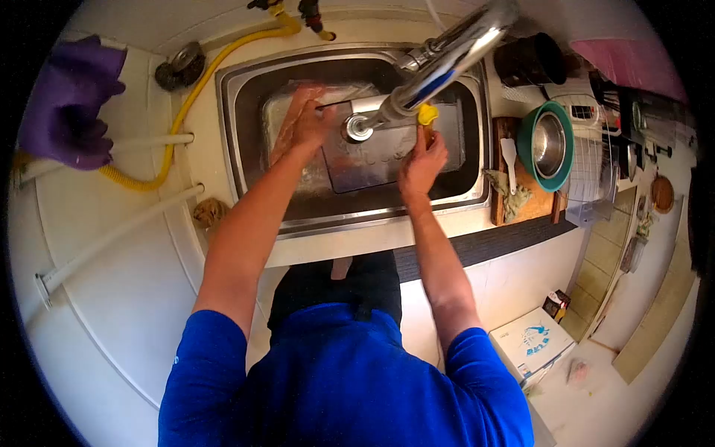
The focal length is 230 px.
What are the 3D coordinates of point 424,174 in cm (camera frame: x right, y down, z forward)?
(13.3, -9.1, 44.6)

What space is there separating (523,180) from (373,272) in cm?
55.9

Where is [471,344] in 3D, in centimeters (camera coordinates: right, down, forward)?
(15.8, 17.5, 25.5)

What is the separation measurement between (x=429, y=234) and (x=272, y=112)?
55.7 cm

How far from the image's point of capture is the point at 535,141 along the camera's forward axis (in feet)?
1.663

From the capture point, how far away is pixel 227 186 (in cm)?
46.6

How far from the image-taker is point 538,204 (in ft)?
1.840

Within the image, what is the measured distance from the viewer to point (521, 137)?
1.555 ft

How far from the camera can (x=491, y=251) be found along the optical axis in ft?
4.920

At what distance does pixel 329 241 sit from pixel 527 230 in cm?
161.3

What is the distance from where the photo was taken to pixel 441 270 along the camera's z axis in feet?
1.278

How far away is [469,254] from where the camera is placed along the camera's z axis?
4.867ft

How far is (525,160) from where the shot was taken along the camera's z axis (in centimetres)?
50.0

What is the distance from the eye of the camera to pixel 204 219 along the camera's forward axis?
1.497 feet

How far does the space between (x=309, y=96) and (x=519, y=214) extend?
0.724m

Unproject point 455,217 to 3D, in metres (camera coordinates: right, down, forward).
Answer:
(0.263, -0.006, 0.580)
